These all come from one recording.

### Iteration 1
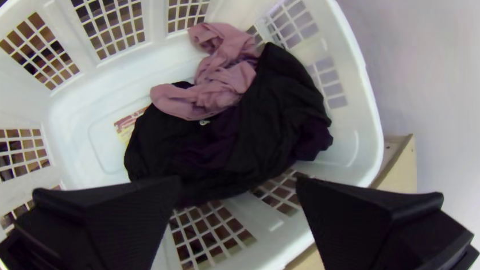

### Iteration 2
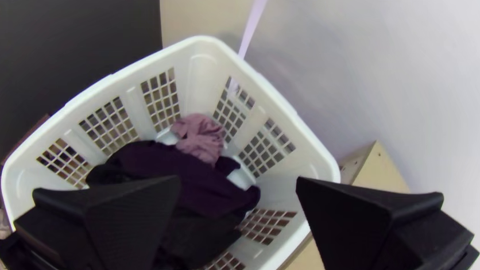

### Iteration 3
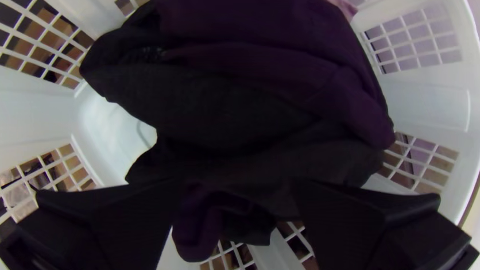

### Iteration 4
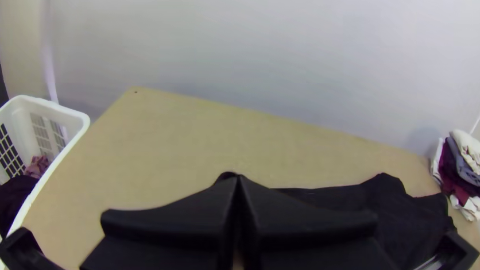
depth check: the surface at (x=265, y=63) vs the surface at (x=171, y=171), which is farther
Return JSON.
{"estimate": "surface at (x=265, y=63)"}
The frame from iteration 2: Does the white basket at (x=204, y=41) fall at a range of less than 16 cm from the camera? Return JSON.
{"estimate": false}
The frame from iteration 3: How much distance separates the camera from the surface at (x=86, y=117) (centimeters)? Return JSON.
{"estimate_cm": 23.6}
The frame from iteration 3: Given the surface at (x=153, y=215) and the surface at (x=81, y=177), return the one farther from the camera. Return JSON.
{"estimate": "surface at (x=81, y=177)"}
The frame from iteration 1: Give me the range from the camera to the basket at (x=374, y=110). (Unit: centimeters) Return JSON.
{"estimate_cm": 23.9}
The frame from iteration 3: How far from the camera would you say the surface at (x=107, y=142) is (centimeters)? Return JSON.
{"estimate_cm": 25.7}
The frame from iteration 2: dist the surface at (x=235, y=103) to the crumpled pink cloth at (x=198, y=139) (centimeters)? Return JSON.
{"estimate_cm": 11.7}
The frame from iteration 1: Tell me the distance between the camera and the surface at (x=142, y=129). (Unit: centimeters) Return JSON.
{"estimate_cm": 30.0}
